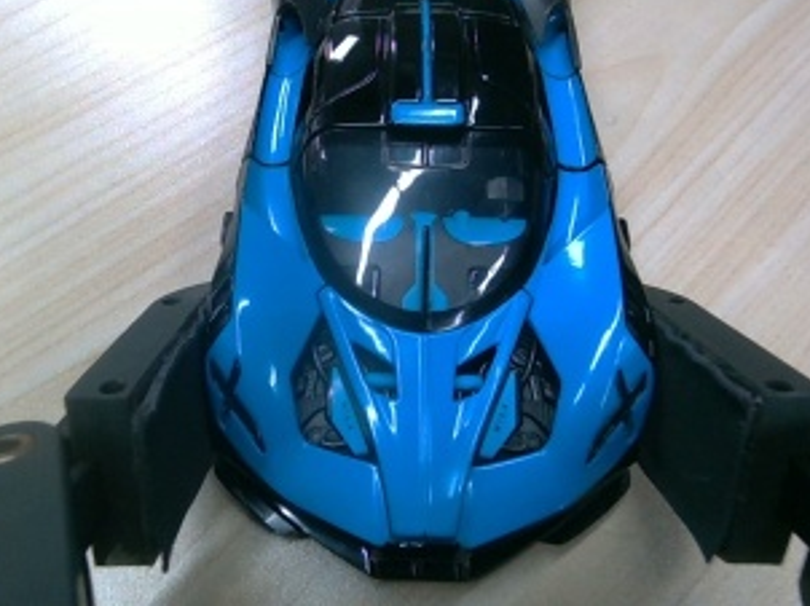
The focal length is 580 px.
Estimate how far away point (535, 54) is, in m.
0.093
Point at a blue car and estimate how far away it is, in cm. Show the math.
Position in the image: (433, 371)
Edge pixels: (218, 270), (631, 270)
Size in pixels = 631 - 218 = 413 px
Real size ≈ 5.7 cm
Depth = focal length · real size / size in pixels = 580 · 5.7 / 413 = 8.0 cm
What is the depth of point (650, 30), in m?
0.155
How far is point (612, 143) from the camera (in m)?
0.135
